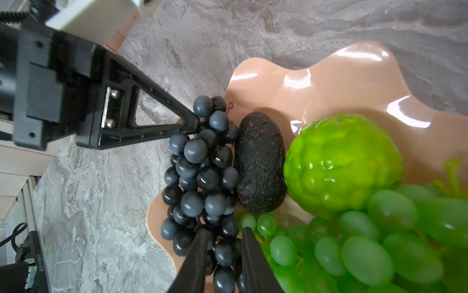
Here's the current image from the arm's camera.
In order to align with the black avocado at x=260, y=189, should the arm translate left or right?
Right.
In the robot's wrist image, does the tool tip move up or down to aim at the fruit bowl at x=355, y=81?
Up.
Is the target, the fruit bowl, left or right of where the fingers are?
Right.
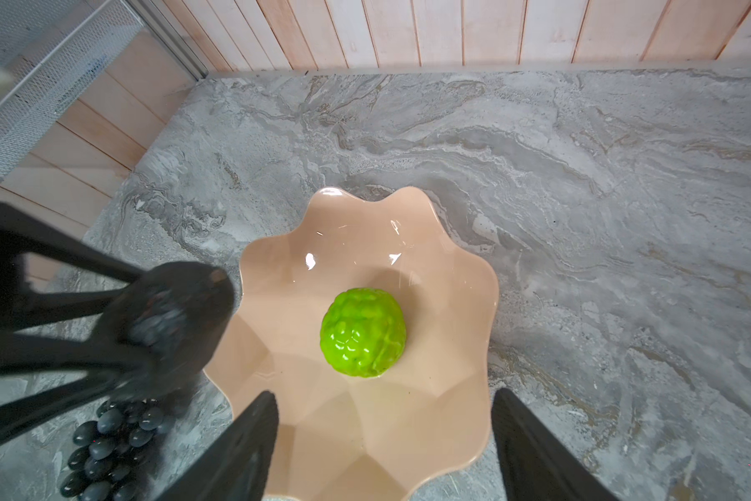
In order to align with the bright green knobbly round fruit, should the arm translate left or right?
Left.
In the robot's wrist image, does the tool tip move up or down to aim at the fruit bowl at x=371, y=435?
Down.
